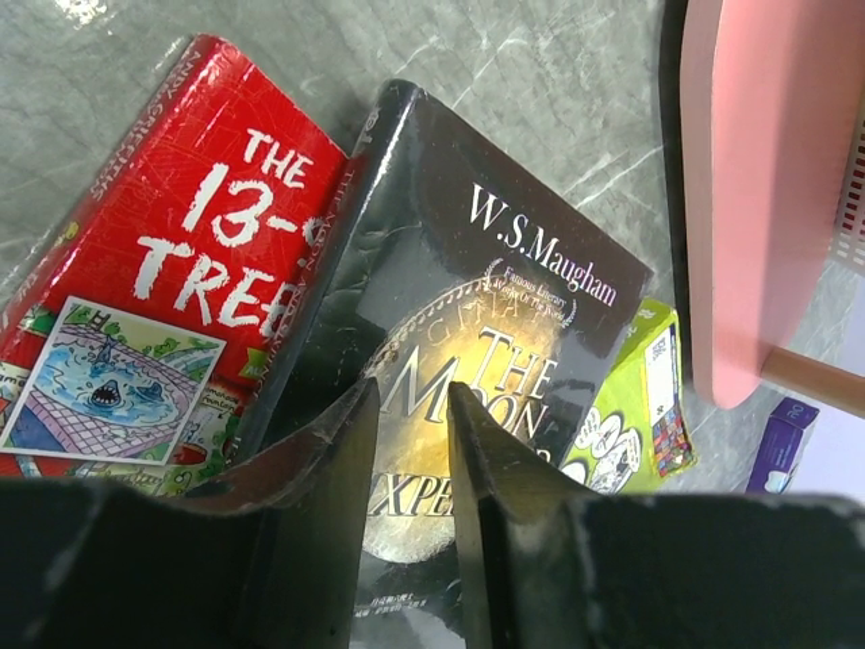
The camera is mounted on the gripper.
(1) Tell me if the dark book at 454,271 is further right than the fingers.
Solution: Yes.
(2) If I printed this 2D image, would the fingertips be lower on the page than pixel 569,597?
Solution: No.
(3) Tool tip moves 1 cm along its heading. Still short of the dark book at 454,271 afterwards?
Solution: Yes.
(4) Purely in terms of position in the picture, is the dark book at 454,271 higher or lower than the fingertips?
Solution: Higher.
